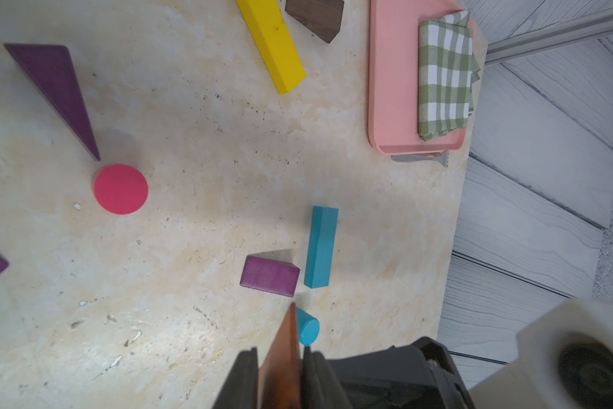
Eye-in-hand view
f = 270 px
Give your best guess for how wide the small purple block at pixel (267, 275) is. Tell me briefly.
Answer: For the small purple block at pixel (267, 275), the width is 1.2 inches.
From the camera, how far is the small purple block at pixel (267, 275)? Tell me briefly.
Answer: The small purple block at pixel (267, 275) sits 10.4 inches from the camera.
